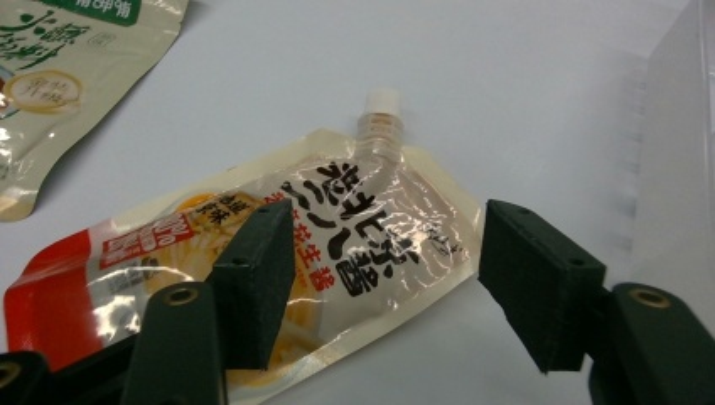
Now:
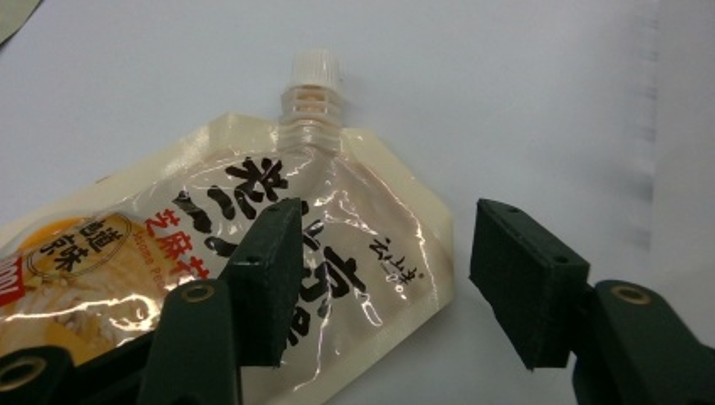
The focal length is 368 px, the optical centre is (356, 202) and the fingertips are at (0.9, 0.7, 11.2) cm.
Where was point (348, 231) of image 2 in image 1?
[405, 218]
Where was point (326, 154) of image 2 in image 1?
[390, 163]
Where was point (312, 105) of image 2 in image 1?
[382, 127]
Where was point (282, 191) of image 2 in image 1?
[358, 187]
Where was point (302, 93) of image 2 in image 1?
[375, 118]
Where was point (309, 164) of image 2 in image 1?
[380, 168]
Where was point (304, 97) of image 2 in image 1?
[376, 121]
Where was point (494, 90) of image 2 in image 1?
[515, 127]
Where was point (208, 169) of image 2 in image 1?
[304, 168]
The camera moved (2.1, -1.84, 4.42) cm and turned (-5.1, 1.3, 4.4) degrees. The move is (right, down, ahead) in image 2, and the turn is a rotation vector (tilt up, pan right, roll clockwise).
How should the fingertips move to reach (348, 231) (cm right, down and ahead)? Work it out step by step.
In image 1: (405, 218)
Lens distortion: small
Without the rotation = (405, 218) rotated by (5.1, -1.3, -4.4) degrees = (396, 182)
Shift in y = 182 - 231 = -49 px
Pixels from centre = 182 - 202 = -20 px
Depth = (focal length * move down - pixels from centre * move ahead) / shift = (368 * (-1.84) - (-20) * 4.42) / (-49) = (-677.12 - (-88.4)) / (-49) = -588.72 / (-49) = 12.0 cm
Right of the camera = (x - centre x) * depth / focal length = (348 - 356) * 12.0 / 368 = -0.3 cm
Down from the camera = (y - centre y) * depth / focal length = (231 - 202) * 12.0 / 368 = 0.9 cm
From the fingertips = (right, down, depth) - fingertips = (-0.3, 0.9, 12.0) - (0.9, 0.7, 11.2) = (-1.2, 0.2, 0.8) cm
Is that point where the fingertips would close? maybe
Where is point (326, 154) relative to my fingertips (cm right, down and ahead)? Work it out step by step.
In image 1: (390, 163)
Lens distortion: small
Without the rotation = (390, 163) rotated by (5.1, -1.3, -4.4) degrees = (378, 127)
Shift in x = 378 - 326 = 52 px
Pixels from centre = 378 - 356 = 22 px
Depth = (focal length * move right - pixels from centre * move ahead) / shift = (368 * 2.1 - 22 * 4.42) / 52 = (772.8 - 97.24) / 52 = 675.56 / 52 = 13.0 cm
Right of the camera = (x - centre x) * depth / focal length = (326 - 356) * 13.0 / 368 = -1.1 cm
Down from the camera = (y - centre y) * depth / focal length = (154 - 202) * 13.0 / 368 = -1.7 cm
From the fingertips = (right, down, depth) - fingertips = (-1.1, -1.7, 13.0) - (0.9, 0.7, 11.2) = (-2.0, -2.4, 1.8) cm
Is that point where the fingertips would close? no
